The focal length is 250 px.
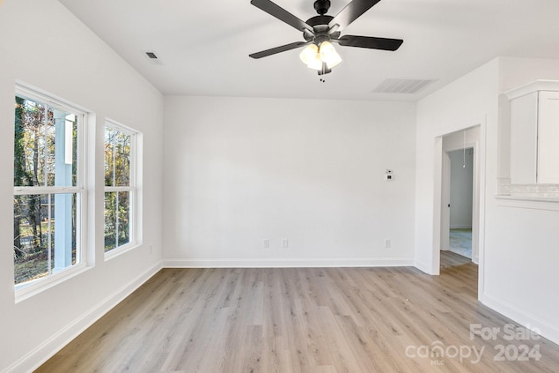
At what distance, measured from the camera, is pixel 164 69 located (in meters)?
3.09

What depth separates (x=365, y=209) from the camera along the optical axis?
4145 millimetres

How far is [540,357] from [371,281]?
170 centimetres

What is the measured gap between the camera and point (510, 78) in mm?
2708

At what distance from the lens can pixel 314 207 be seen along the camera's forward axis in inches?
161

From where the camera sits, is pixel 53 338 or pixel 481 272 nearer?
pixel 53 338

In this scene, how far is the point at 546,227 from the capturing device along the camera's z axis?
7.38 feet

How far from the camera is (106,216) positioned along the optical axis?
2.82m

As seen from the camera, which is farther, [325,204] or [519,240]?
[325,204]

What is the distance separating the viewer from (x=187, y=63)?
294cm

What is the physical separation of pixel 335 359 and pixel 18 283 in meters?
2.39

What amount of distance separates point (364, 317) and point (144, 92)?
3.89 meters

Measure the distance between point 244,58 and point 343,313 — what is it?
297cm

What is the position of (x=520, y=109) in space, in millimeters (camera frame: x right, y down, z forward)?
(2489, -789, 2554)

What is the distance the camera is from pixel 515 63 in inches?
107

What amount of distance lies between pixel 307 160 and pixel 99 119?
2.82 m

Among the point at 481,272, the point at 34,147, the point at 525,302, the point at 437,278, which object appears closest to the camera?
the point at 34,147

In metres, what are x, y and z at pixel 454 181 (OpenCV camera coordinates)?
(5.83, -0.17, 8.23)

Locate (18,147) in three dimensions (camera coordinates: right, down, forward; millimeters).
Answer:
(-1888, -279, 1782)

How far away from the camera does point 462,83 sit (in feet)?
10.5

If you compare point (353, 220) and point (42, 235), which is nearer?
point (42, 235)

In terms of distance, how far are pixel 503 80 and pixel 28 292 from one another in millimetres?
4752

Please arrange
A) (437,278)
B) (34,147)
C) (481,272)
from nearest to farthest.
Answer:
1. (34,147)
2. (481,272)
3. (437,278)
